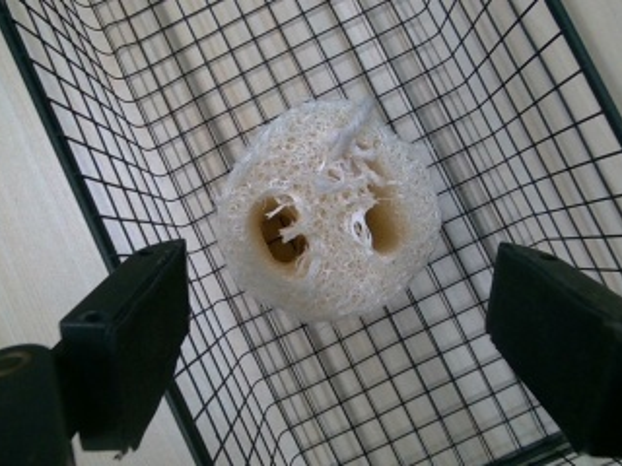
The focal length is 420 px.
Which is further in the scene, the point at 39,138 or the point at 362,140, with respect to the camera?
the point at 39,138

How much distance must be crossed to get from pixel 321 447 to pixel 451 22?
0.202 m

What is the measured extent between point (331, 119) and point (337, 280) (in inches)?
1.73

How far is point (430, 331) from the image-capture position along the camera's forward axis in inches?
7.69

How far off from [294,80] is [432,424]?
0.172 metres

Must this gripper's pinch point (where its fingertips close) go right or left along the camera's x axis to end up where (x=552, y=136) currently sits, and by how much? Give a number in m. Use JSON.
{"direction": "right", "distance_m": 0.080}

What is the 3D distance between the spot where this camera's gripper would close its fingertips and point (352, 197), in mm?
18

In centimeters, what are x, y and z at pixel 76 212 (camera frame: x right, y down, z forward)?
(-11.4, -1.0, 20.1)

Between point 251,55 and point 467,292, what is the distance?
0.150m

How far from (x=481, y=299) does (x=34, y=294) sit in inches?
8.37

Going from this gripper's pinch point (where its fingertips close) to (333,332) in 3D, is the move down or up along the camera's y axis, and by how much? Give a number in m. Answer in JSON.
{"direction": "down", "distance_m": 0.040}

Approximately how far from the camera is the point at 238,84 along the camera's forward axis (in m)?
0.200

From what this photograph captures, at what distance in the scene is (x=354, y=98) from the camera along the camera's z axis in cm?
19.8

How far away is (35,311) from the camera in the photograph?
20.0 centimetres

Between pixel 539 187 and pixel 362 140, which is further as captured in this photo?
pixel 539 187

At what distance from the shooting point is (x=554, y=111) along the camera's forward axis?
19.5 centimetres

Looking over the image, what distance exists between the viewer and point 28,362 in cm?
5.9

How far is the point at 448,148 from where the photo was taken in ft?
0.645

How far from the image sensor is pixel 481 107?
7.71 inches

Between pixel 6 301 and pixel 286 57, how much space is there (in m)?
0.180

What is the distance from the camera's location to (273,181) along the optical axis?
0.113m

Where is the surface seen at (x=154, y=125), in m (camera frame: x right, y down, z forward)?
(-0.076, -0.052, 0.201)

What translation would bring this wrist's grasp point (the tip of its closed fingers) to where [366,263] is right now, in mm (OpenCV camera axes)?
(10, 2, 6)

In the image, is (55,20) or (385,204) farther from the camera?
(55,20)

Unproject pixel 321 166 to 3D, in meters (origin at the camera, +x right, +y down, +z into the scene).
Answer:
(0.003, -0.018, 0.112)
